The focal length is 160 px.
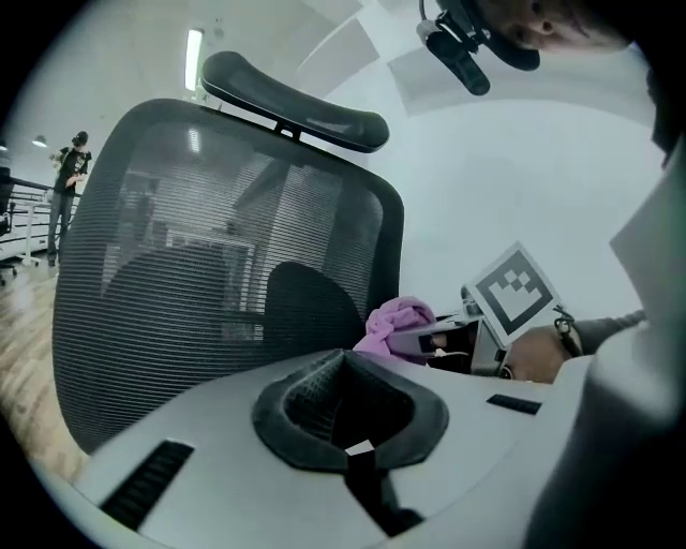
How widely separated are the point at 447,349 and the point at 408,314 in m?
0.062

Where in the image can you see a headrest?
[295, 102]

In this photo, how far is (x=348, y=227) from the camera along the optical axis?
251mm

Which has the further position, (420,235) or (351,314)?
(420,235)

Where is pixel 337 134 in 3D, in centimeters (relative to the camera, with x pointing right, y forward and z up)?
(-0.8, 24.0, 25.0)

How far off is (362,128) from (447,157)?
0.261 meters

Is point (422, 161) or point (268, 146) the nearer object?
point (268, 146)

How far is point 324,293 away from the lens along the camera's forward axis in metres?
0.202

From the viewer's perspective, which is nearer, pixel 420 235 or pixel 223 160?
pixel 223 160

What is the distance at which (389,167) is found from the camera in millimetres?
424

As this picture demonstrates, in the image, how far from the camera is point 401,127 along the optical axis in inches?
16.70

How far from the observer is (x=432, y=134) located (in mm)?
361

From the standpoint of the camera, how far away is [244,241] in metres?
0.160

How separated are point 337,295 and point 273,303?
82 millimetres

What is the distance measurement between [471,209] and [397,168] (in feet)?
0.816

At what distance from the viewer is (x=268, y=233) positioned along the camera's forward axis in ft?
0.585

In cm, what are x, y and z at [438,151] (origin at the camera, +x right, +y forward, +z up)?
(27.6, 35.2, 34.2)

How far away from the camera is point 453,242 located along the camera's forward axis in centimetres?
32.6
